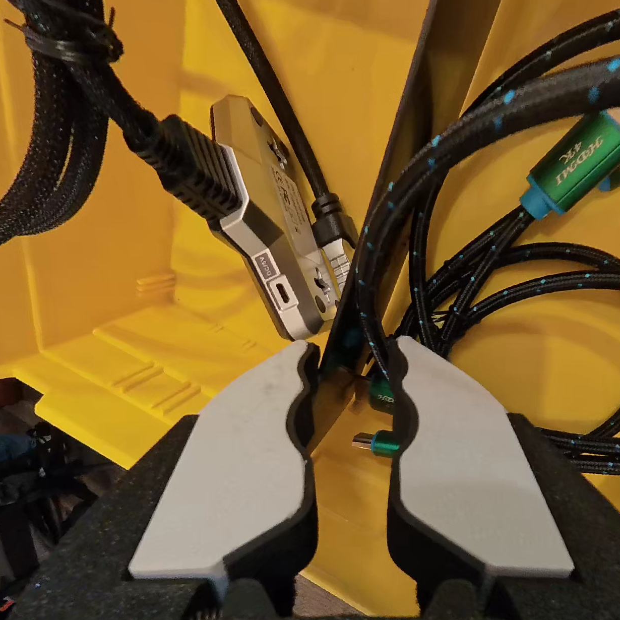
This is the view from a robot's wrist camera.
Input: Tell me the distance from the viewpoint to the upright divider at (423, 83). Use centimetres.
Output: 10.7cm
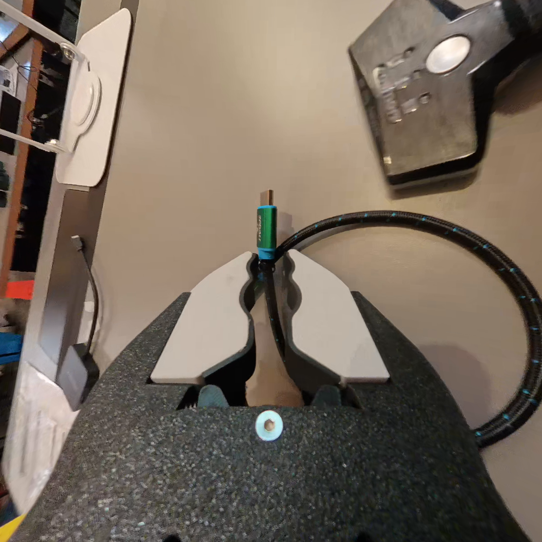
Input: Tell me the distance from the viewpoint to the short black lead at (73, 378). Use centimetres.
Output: 27.8cm
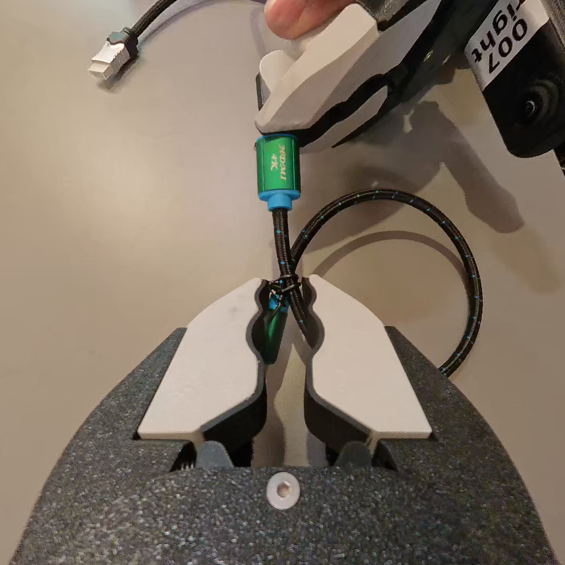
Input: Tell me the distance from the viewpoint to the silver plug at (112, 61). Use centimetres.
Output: 24.8cm
